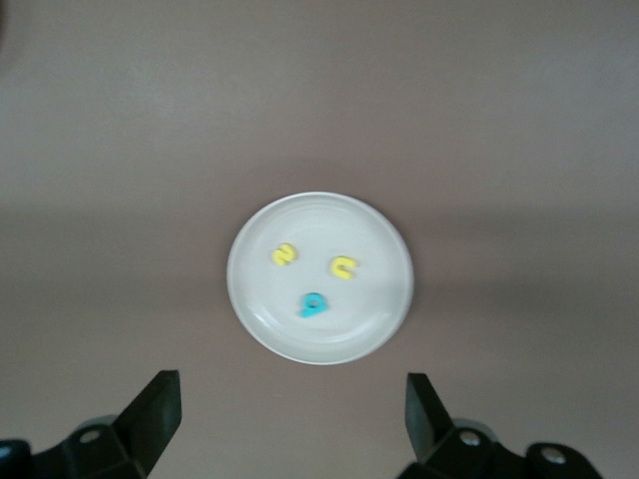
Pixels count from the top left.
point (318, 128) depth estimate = 40.4 centimeters
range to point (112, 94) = 41.3 centimeters
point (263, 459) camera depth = 51.2 centimeters
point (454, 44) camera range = 37.4 centimeters
